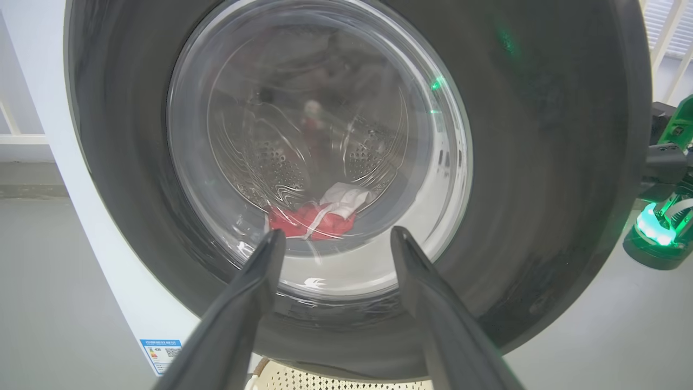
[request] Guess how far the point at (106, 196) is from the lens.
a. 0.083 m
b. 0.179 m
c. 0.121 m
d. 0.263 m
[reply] d
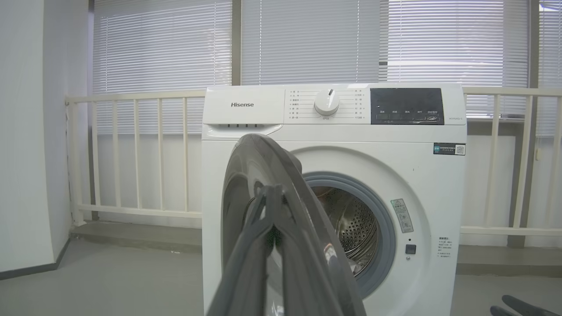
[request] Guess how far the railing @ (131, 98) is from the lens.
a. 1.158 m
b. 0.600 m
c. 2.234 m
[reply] a
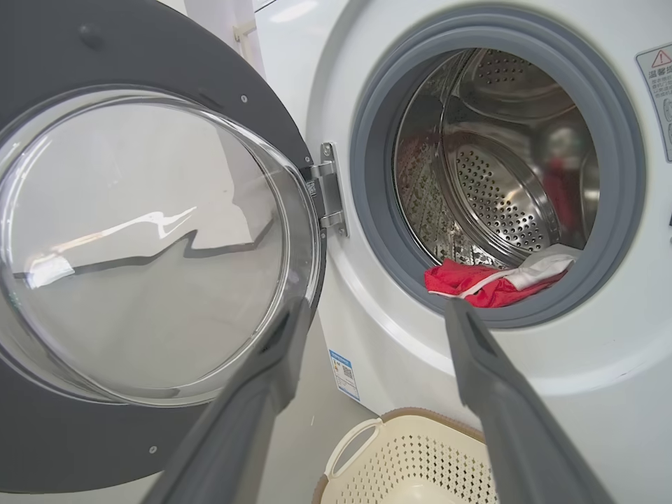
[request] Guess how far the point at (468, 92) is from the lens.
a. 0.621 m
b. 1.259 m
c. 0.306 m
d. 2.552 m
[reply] a
